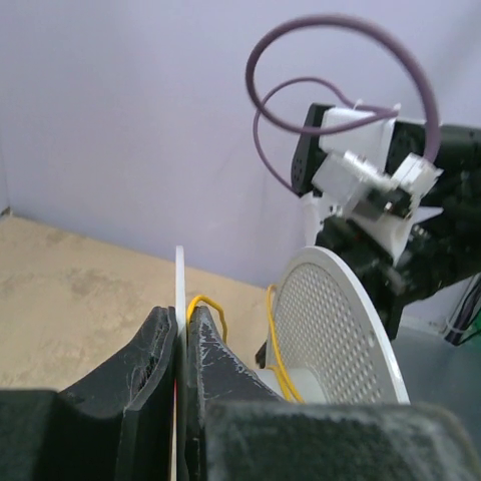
Looking down from my wrist, is the white perforated spool at pixel [332, 336] off to my left? No.
What's the along-axis gap between the gripper tips and the white perforated spool at pixel [332, 336]? Reply in plain English. Moving straight along its axis, the tool tip reaches the level of the white perforated spool at pixel [332, 336] after 9 millimetres.
